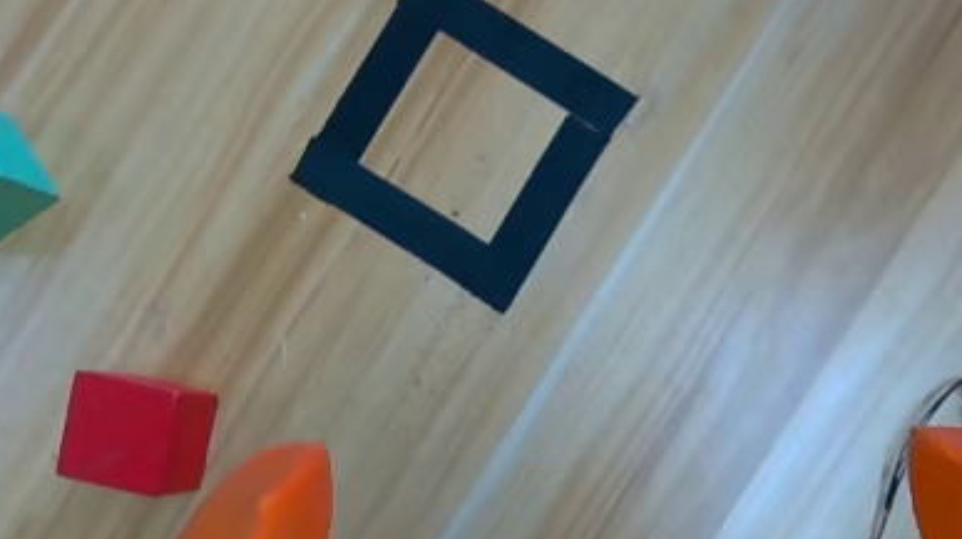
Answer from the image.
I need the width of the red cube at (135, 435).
51 millimetres
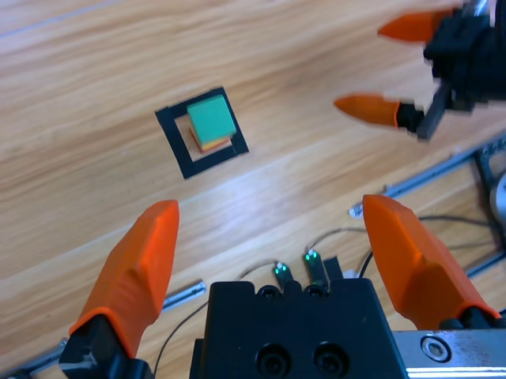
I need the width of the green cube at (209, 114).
41 millimetres
